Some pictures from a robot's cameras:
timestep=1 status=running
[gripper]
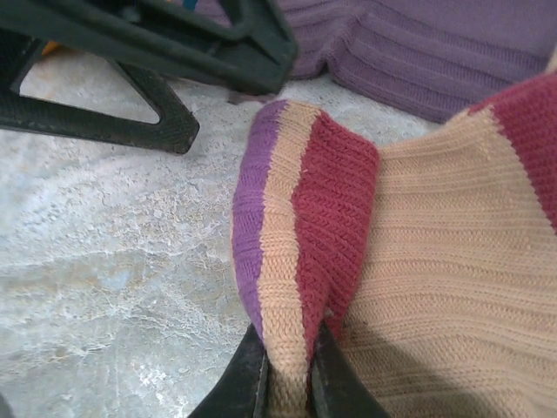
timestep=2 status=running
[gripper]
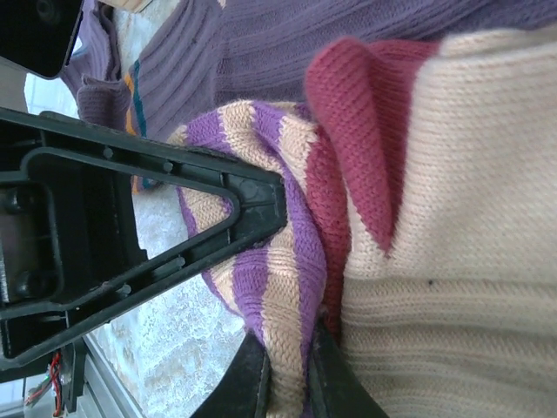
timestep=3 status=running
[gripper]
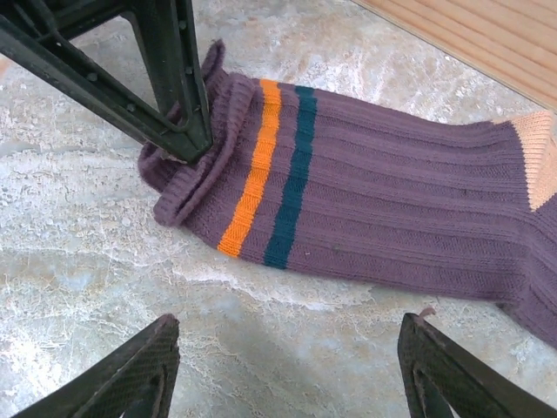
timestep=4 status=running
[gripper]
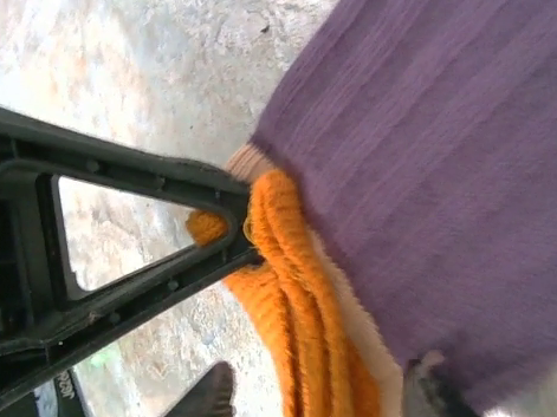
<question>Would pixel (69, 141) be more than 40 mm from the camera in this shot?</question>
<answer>yes</answer>
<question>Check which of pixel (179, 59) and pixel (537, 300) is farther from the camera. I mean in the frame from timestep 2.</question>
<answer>pixel (179, 59)</answer>
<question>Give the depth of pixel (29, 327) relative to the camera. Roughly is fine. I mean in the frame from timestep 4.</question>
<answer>about 105 mm</answer>
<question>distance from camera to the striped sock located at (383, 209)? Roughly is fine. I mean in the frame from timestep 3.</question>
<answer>about 148 mm</answer>
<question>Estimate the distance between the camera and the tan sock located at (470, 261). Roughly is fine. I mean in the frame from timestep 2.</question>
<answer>about 75 mm</answer>
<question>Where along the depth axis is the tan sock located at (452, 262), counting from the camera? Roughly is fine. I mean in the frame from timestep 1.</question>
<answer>about 99 mm</answer>
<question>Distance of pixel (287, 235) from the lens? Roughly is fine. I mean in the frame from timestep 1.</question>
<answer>about 83 mm</answer>
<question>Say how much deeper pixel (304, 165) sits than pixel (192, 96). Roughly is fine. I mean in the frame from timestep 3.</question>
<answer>about 24 mm</answer>
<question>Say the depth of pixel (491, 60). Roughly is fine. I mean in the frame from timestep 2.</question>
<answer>about 63 mm</answer>
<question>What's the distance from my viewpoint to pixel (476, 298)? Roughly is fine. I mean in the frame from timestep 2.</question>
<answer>about 76 mm</answer>
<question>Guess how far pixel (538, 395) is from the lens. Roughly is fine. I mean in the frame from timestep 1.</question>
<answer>about 82 mm</answer>
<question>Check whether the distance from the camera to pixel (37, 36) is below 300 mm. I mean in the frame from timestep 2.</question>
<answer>yes</answer>
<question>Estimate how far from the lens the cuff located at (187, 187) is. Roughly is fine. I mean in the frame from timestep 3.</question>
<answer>about 142 mm</answer>
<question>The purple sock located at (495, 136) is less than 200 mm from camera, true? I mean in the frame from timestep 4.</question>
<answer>yes</answer>
